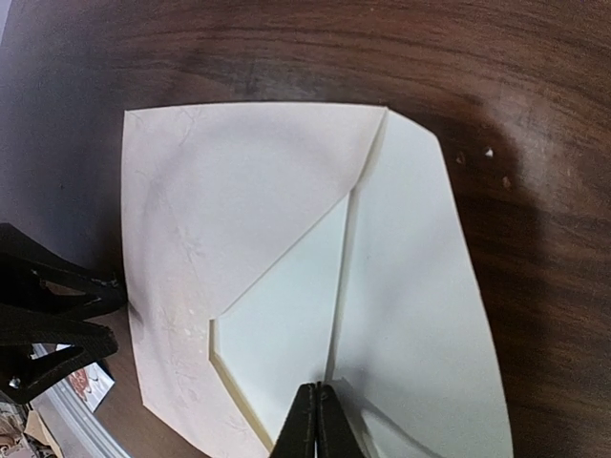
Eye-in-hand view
estimated depth of the white letter near (287, 297): 91 millimeters.
sensor-to-spot at pixel (221, 330) distance: 108 millimeters.
the spot at pixel (178, 363) depth value: 126 millimeters.
the spot at pixel (356, 125) distance from viewpoint: 75 millimeters.
